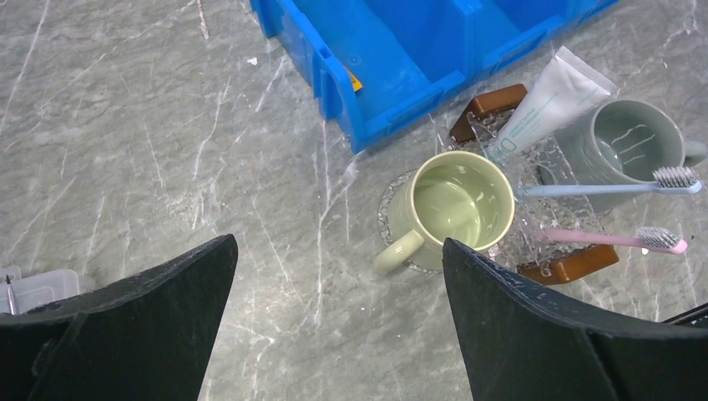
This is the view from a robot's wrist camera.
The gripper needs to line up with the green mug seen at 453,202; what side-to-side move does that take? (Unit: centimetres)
right: 11.5 centimetres

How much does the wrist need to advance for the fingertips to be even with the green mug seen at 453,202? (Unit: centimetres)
17.0 centimetres

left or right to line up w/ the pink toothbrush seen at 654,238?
right

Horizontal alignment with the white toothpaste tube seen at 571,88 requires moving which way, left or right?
right

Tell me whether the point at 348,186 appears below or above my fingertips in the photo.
above

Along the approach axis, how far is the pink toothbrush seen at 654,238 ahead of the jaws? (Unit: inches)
1.5 inches

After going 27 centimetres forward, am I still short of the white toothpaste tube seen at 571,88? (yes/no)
no

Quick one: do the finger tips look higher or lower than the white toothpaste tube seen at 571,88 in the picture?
lower

